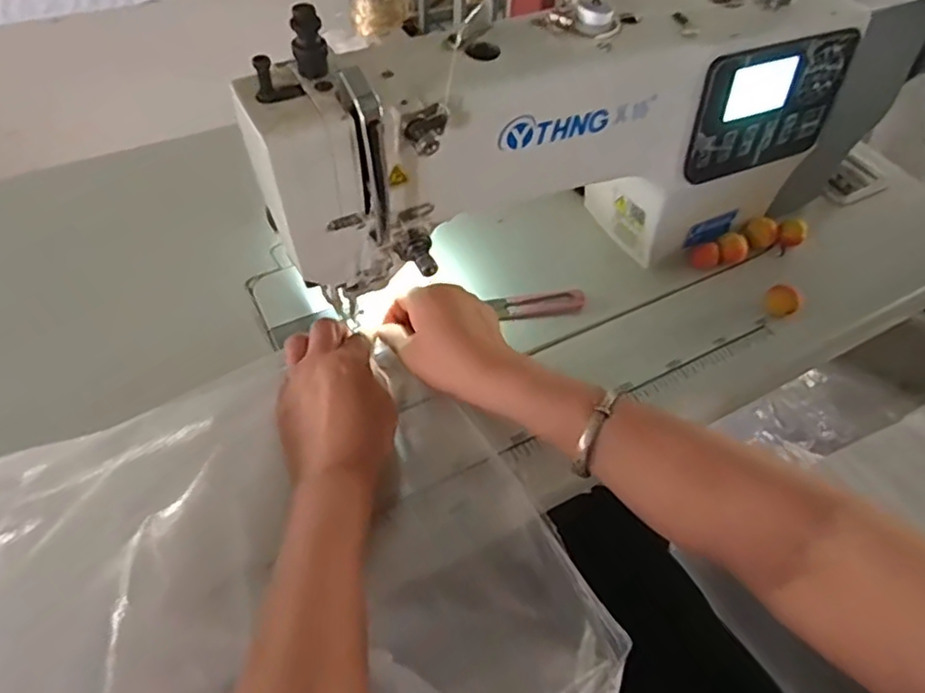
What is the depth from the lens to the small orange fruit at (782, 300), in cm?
57.9
